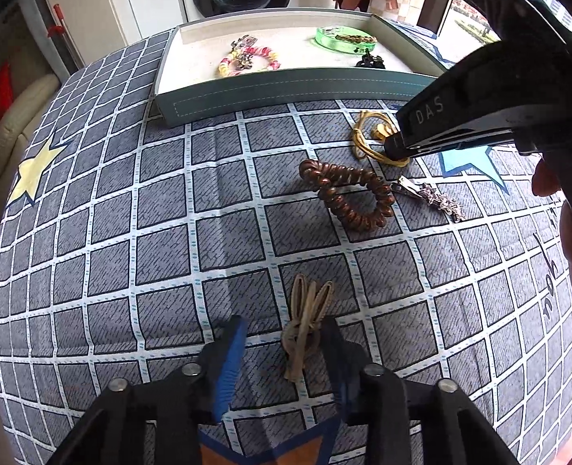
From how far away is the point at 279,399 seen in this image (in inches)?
4.19

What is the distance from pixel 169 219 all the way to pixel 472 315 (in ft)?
0.677

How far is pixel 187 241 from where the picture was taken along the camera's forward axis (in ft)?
0.461

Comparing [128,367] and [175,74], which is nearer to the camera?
[128,367]

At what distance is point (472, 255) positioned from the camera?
141 mm

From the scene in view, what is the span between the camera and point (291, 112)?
18.7 centimetres

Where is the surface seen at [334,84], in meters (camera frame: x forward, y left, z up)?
(0.180, -0.040, 0.124)

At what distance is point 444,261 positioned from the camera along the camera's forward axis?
138 millimetres

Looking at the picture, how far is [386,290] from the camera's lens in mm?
130

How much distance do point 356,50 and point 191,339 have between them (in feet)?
1.052

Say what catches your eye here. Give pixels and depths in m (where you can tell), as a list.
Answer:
- brown spiral hair tie (348, 196)
- tan bunny-ear hair clip (304, 326): 0.121 m
- yellow star (35, 172)

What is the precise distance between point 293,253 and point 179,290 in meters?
0.067

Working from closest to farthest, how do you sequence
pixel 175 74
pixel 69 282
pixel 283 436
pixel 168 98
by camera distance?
pixel 283 436 < pixel 69 282 < pixel 168 98 < pixel 175 74

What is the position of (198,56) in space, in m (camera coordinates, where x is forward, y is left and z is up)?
(0.235, 0.104, 0.217)

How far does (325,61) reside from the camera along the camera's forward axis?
0.222m

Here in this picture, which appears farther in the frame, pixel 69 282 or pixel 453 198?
pixel 453 198

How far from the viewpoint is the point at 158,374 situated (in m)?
0.108

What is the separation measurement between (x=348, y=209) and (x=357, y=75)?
126 millimetres
